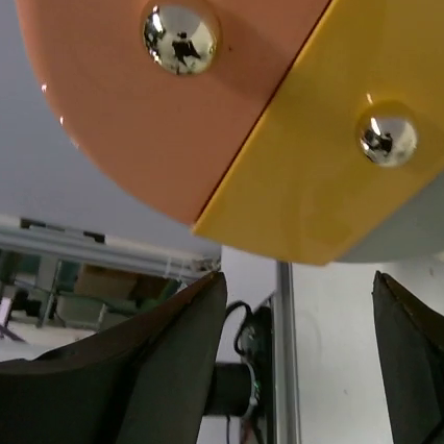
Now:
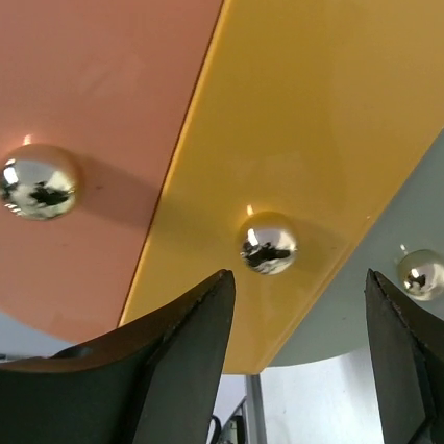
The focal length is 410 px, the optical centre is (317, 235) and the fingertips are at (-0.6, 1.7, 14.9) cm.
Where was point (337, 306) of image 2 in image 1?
[419, 212]
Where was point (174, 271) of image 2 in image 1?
[279, 152]
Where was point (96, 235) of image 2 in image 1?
[215, 101]
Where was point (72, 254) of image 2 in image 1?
[186, 120]
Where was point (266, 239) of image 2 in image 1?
[387, 129]
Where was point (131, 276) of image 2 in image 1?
[235, 153]
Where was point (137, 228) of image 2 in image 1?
[255, 100]
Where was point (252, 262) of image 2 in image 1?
[370, 150]
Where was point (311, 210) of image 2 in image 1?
[432, 108]
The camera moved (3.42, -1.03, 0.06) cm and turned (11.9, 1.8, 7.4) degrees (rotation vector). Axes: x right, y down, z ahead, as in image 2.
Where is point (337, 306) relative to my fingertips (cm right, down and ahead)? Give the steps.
Same point in image 1: (419, 212)
Lens distortion: small
Corrected for the turn = (419, 212) rotated by (-11.9, -1.8, -7.4) degrees = (408, 285)
Disparity in x = 408 - 337 = 71 px
Pixels from centre = 408 - 317 = 91 px
Depth = (focal length × move right - pixels from centre × move ahead) / disparity = (410 × 3.42 - 91 × 0.06) / 71 = (1402.2 - 5.46) / 71 = 1396.74 / 71 = 19.7 cm
Right of the camera = (x - centre x) × depth / focal length = (337 - 317) × 19.7 / 410 = 1.0 cm
Down from the camera = (y - centre y) × depth / focal length = (306 - 235) × 19.7 / 410 = 3.4 cm
From the fingertips = (right, down, depth) - fingertips = (1.0, 3.4, 19.7) - (-0.6, 1.7, 14.9) = (1.6, 1.7, 4.8) cm
Is that point where the fingertips would close? no
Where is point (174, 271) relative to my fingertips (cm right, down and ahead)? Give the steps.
Same point in image 1: (279, 152)
Lens distortion: small
Corrected for the turn = (279, 152) rotated by (-11.9, -1.8, -7.4) degrees = (262, 244)
Disparity in x = 262 - 174 = 88 px
Pixels from centre = 262 - 317 = -55 px
Depth = (focal length × move right - pixels from centre × move ahead) / disparity = (410 × 3.42 - (-55) × 0.06) / 88 = (1402.2 - (-3.3)) / 88 = 1405.5 / 88 = 16.0 cm
Right of the camera = (x - centre x) × depth / focal length = (174 - 317) × 16.0 / 410 = -5.6 cm
Down from the camera = (y - centre y) × depth / focal length = (271 - 235) × 16.0 / 410 = 1.4 cm
From the fingertips = (right, down, depth) - fingertips = (-5.6, 1.4, 16.0) - (-0.6, 1.7, 14.9) = (-5.0, -0.3, 1.1) cm
Is that point where the fingertips would close? maybe
